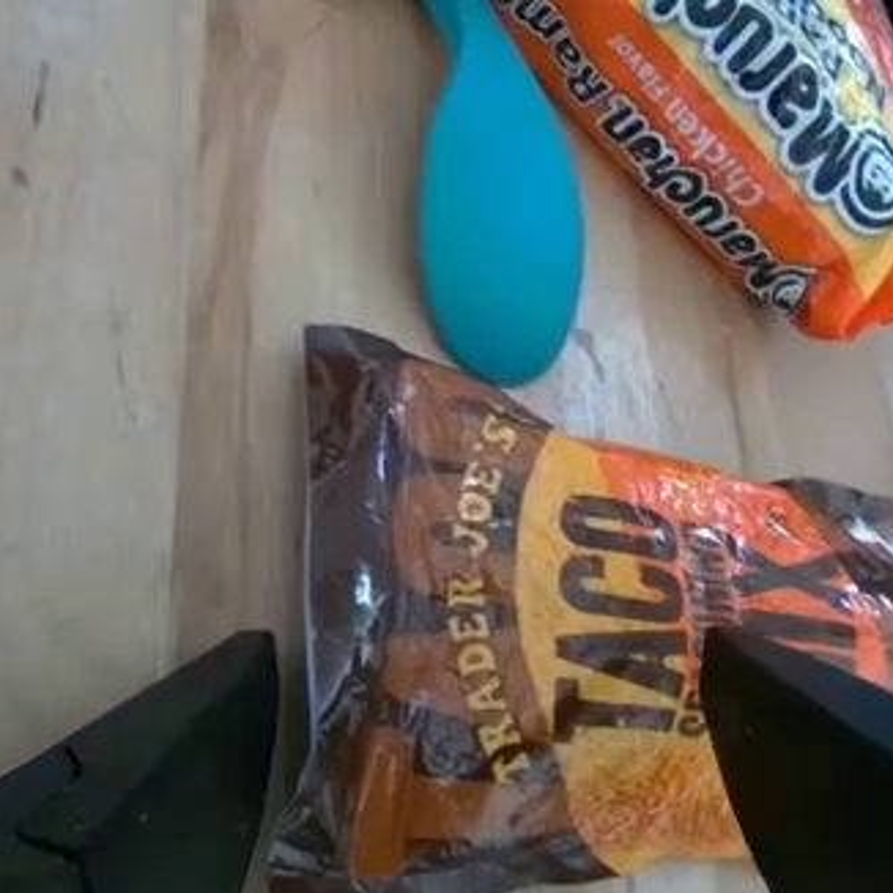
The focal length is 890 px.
1. gripper-frame offset to the teal spoon seen at (510, 343)? Use m. Tell me briefly.
0.007 metres right, 0.032 metres up and 0.038 metres forward from the fingertips.
